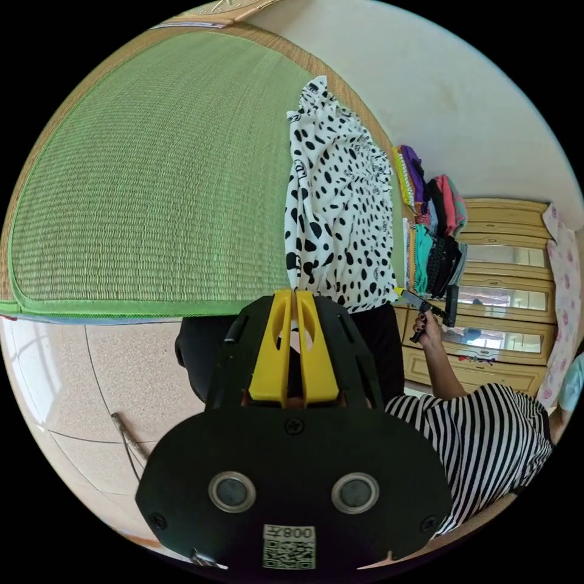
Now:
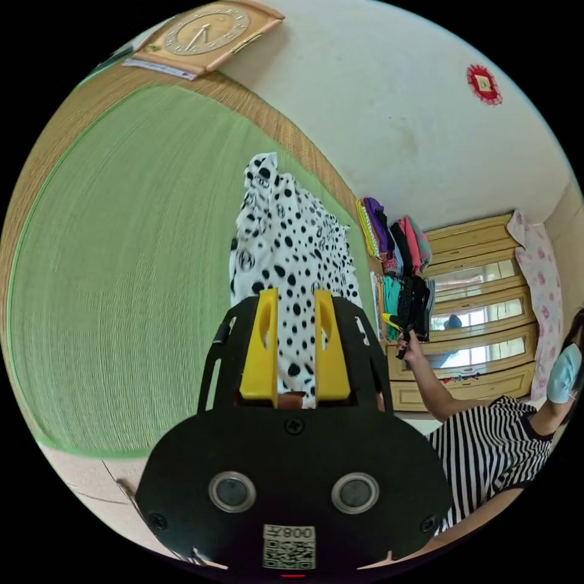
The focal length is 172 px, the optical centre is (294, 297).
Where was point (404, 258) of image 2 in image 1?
[439, 216]
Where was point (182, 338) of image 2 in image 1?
[193, 196]
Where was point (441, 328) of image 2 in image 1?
[465, 301]
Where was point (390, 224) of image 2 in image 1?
[427, 180]
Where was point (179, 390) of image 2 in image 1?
[175, 249]
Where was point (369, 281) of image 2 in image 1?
[401, 227]
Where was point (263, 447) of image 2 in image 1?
on the gripper
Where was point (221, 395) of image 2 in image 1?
on the gripper
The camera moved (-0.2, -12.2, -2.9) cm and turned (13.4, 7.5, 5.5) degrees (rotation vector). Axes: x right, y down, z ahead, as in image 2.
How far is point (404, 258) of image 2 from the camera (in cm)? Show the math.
Match in image 1: (439, 216)
Lens distortion: too large to triangulate
Depth by eye ≈ 110.2 cm
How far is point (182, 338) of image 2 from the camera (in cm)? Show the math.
Match in image 1: (193, 196)
Lens distortion: too large to triangulate
Depth by eye ≈ 19.5 cm
